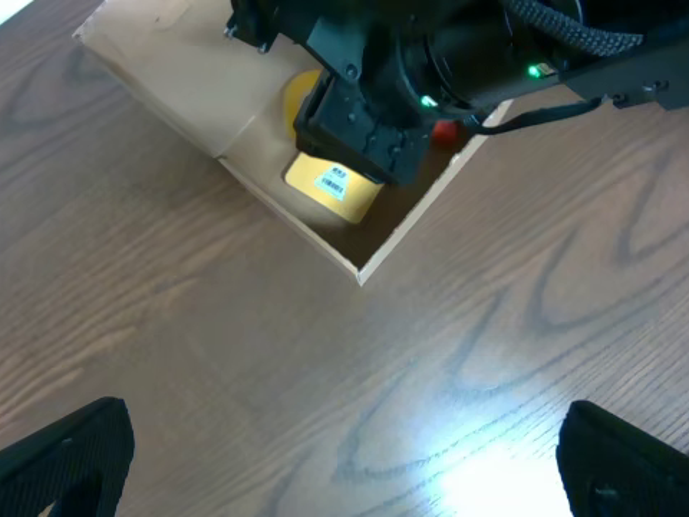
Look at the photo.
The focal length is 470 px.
pixel 141,486 observed depth ... 40.5 cm.
pixel 45,95 observed depth ... 46.8 cm.
pixel 138,277 observed depth ... 43.3 cm.
pixel 518,385 observed depth ... 39.8 cm.
pixel 185,346 observed depth ... 42.1 cm.
pixel 419,26 observed depth ... 16.9 cm.
